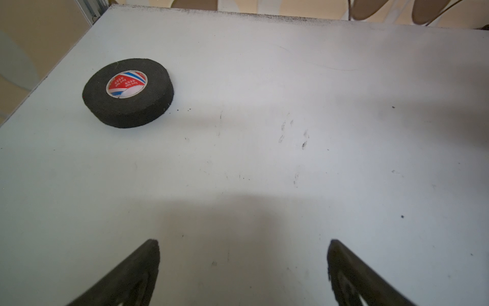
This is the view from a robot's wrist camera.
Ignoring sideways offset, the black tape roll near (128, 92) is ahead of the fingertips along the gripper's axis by 5.1 in.
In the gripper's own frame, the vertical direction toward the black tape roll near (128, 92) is up.
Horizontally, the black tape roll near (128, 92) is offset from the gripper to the left.
